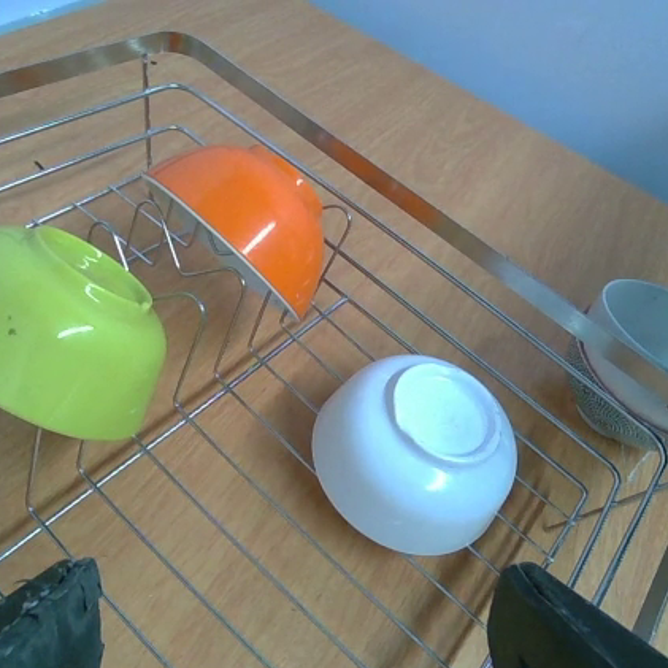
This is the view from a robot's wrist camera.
**Question:** Is the white bowl @ (411, 443) out of reach for the gripper fingertips if they can only go 0.1 m in a straight line?
**Answer:** Yes

**Question:** Keeping the camera still, which direction would the lime-yellow bowl @ (30, 316) have to move to be centred left-to-right in the image? Answer left or right.
**Answer:** right

**Question:** Compared with the rack @ (270, 635), is the white bowl @ (411, 443) further right or left in the photo?
**Answer:** right

